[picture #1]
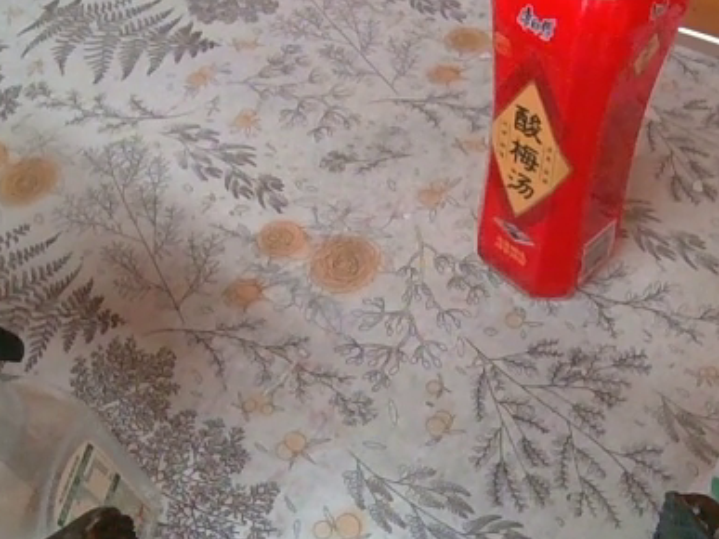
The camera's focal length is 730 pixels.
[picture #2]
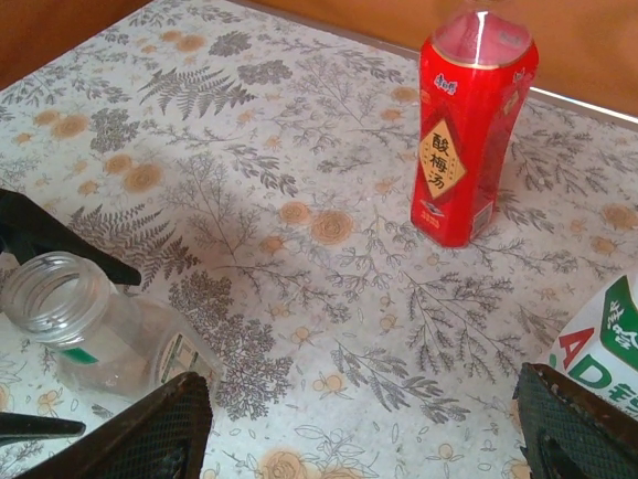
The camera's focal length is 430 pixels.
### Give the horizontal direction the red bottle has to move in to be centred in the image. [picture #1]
Left

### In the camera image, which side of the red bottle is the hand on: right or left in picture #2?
Left

